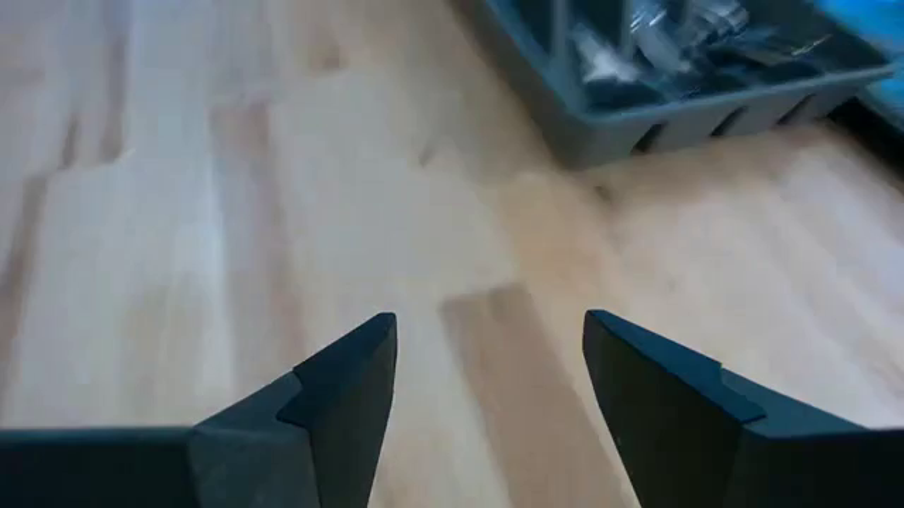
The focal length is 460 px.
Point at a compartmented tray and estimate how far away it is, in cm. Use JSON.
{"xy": [608, 120], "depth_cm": 22.2}
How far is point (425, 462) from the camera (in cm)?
17.1
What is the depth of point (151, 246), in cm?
21.0
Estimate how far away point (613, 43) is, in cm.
33.8
